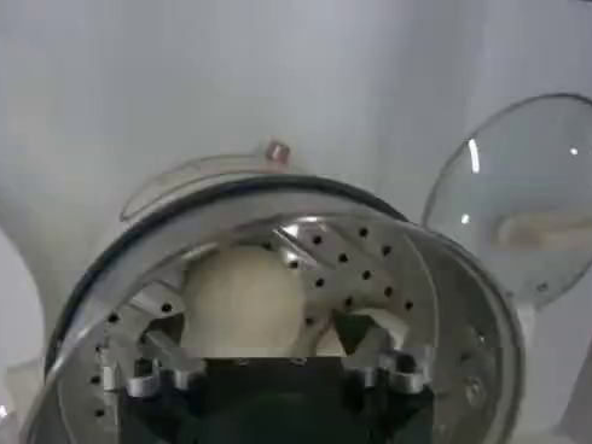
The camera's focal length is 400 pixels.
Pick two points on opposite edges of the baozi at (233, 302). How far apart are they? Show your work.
True size ≈ 7.4 cm
Edge pixels: (184, 302), (306, 302)
Size in the image = 306 - 184 = 122 px
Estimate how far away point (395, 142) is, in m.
0.416
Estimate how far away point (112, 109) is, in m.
0.342
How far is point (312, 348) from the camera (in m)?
0.286
